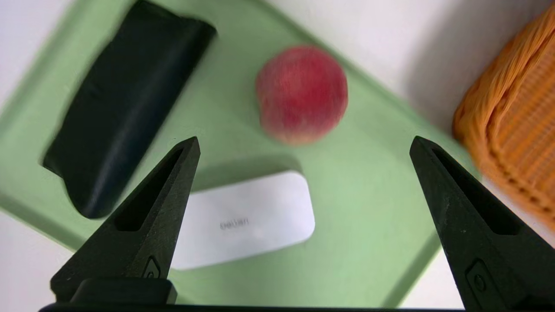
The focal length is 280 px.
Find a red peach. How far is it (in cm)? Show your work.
Pixel: (301, 80)
Edge pixels: (296, 47), (308, 142)
Size in pixels = √((308 - 296)² + (142 - 47)²) = 96 px
Physical size ≈ 6.6 cm
Depth = focal length · physical size / size in pixels = 280 · 6.6 / 96 = 19.2 cm
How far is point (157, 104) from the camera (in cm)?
20.7
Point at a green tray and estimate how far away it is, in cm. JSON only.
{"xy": [355, 268], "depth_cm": 26.7}
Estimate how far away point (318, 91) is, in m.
0.183
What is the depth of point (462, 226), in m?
0.081
